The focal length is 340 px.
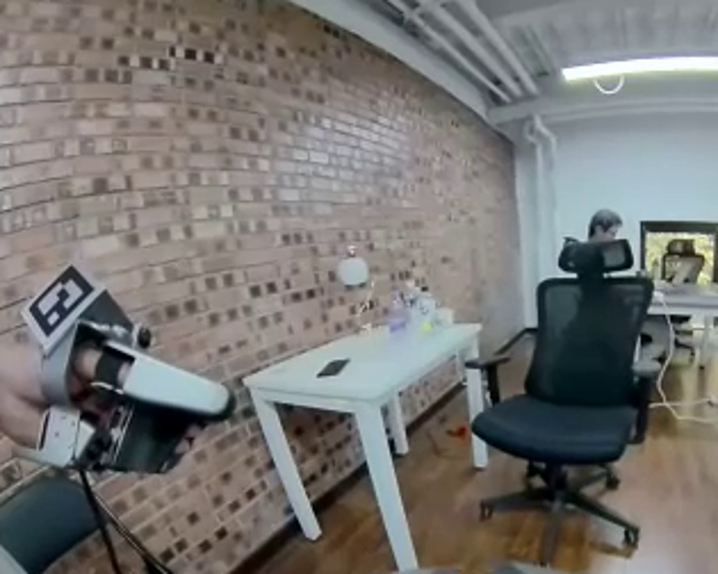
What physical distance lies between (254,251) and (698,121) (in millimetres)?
4160

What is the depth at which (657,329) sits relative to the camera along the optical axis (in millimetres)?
1885

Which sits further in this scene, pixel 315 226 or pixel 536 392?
pixel 315 226

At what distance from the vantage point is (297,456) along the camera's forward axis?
1.42 m

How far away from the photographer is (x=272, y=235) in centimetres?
149.0

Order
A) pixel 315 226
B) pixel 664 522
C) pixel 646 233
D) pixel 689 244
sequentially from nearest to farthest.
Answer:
pixel 664 522 < pixel 315 226 < pixel 689 244 < pixel 646 233

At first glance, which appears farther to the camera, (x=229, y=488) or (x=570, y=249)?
(x=570, y=249)

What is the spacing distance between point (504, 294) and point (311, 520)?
282.3cm

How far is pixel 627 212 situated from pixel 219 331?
12.471ft

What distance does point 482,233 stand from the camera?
2966 mm

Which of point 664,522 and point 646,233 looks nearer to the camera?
point 664,522

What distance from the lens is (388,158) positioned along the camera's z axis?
208.5 cm

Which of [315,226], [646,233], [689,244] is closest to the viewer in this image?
[315,226]

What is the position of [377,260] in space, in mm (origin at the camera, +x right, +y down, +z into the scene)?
(96, -144, 1949)

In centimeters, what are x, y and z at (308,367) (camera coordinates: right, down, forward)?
(-18.6, 28.1, 124.7)

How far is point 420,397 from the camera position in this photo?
2142mm

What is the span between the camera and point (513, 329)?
3504 millimetres

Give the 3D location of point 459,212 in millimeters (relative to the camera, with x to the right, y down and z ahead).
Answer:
(750, -602, 2686)

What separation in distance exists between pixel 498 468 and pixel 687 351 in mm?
2566

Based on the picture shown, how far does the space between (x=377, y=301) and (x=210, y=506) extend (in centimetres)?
125.4

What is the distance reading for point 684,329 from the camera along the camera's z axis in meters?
2.44

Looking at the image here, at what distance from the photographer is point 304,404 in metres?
1.06

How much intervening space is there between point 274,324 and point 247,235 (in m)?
0.36
